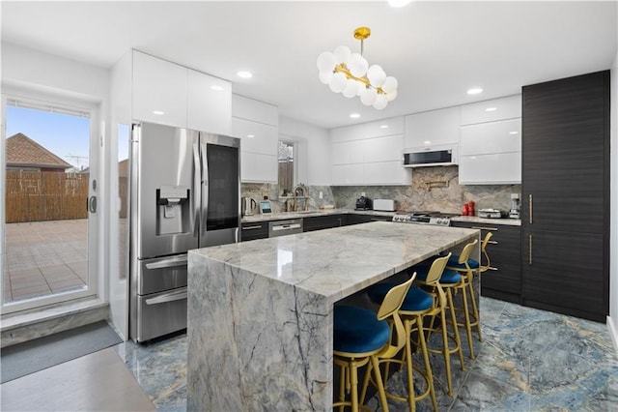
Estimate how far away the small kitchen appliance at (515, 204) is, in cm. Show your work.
Edges: (516, 193), (514, 218)
True size ~ 31.6 cm
Apparent size = sqrt((516 - 514)**2 + (218 - 193)**2) = 25 px
Focal length ~ 310 px
Depth = focal length * true size / apparent size = 310 * 31.6 / 25 = 391.8 cm
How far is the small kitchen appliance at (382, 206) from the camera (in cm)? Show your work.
Edges: (372, 205), (395, 205)
True size ~ 37.5 cm
Apparent size = 395 - 372 = 23 px
Depth = focal length * true size / apparent size = 310 * 37.5 / 23 = 505.4 cm
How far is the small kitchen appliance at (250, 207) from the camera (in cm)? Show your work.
Edges: (249, 196), (249, 215)
True size ~ 25.5 cm
Apparent size = 215 - 196 = 19 px
Depth = focal length * true size / apparent size = 310 * 25.5 / 19 = 416.1 cm
